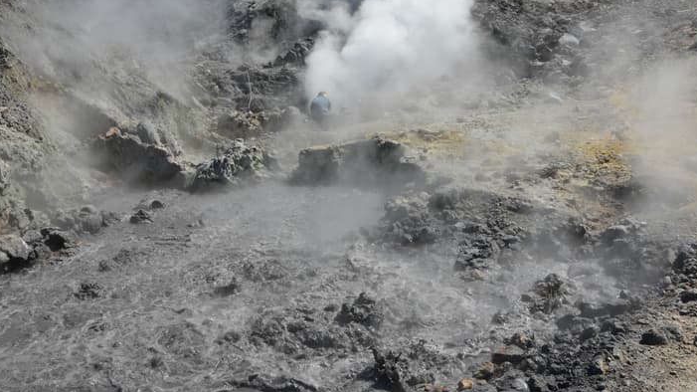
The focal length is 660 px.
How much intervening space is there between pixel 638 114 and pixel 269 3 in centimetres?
803

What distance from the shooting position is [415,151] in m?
10.1

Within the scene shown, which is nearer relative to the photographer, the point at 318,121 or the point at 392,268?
the point at 392,268

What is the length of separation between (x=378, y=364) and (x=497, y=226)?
10.1ft

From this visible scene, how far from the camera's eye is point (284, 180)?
10.6 m

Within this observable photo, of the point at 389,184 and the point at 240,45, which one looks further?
the point at 240,45

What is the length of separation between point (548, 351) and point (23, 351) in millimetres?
5169

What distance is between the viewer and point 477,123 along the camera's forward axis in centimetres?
1120

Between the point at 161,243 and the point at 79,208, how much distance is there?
64.2 inches

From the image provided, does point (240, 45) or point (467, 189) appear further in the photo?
point (240, 45)

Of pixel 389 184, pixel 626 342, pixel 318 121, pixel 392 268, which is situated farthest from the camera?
pixel 318 121

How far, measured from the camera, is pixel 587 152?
9734 millimetres

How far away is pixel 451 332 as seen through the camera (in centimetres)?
667

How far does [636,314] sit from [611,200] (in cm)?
249

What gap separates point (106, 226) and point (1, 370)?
3198mm

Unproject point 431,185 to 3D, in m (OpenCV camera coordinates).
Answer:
(1.15, -0.15, 9.22)

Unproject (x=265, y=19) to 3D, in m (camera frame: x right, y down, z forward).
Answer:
(-1.83, -3.91, 14.44)

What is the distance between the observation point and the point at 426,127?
11210mm

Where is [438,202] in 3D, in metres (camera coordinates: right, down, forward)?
(1.21, 0.09, 8.85)

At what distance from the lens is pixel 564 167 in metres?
9.34

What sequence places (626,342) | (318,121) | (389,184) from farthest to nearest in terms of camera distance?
(318,121), (389,184), (626,342)

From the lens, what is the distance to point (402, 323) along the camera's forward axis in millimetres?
6817

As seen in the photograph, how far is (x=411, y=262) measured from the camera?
316 inches
